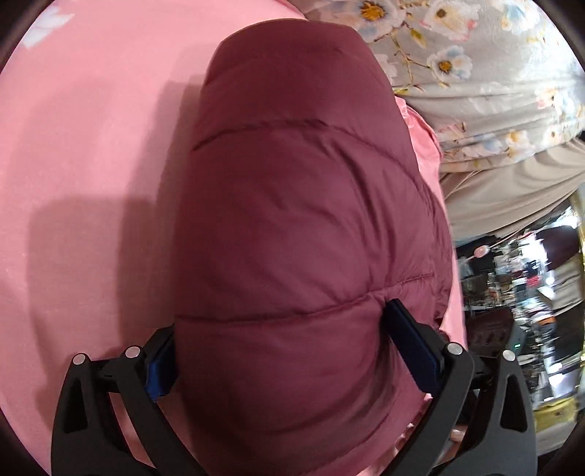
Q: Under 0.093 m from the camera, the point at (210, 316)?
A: yes
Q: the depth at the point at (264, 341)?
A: roughly 0.059 m
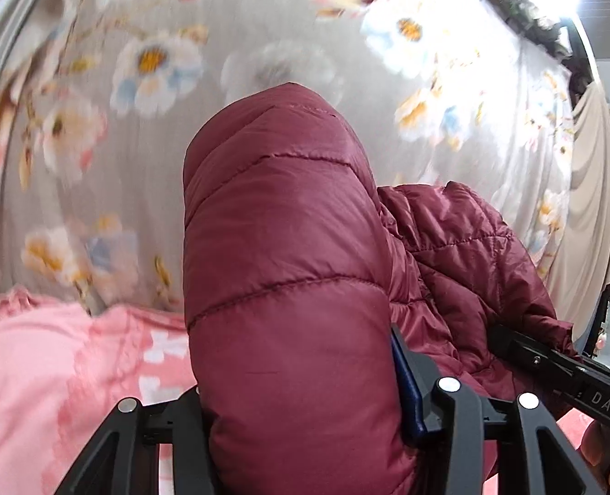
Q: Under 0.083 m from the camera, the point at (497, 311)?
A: no
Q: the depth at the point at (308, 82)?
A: roughly 0.431 m
